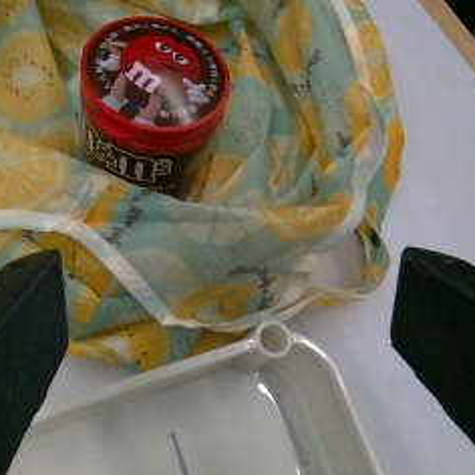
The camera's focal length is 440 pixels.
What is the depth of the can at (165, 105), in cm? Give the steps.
Real size ≈ 5.9 cm
Endpoints: (81, 77), (218, 123)
Size in the image = sqrt((218 - 81)^2 + (123 - 77)^2) = 145 px
Distance = focal length * real size / size in the image = 440 * 5.9 / 145 = 17.9 cm
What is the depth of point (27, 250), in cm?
18.1
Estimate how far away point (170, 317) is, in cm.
18.2
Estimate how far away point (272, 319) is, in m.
0.195
